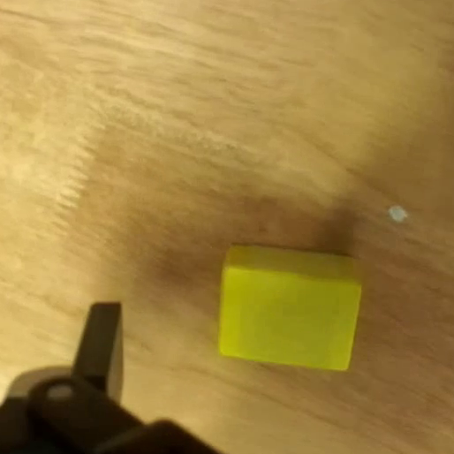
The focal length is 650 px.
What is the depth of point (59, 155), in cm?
18.9
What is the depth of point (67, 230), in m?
0.198
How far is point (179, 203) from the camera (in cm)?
18.9
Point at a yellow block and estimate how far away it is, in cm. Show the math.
Pixel: (291, 314)
Edge pixels: (220, 299), (358, 315)
Span in the image = sqrt((358 - 220)**2 + (315 - 299)**2) = 139 px
True span ~ 3.7 cm
Distance = focal length * true span / span in the image = 650 * 3.7 / 139 = 17.3 cm
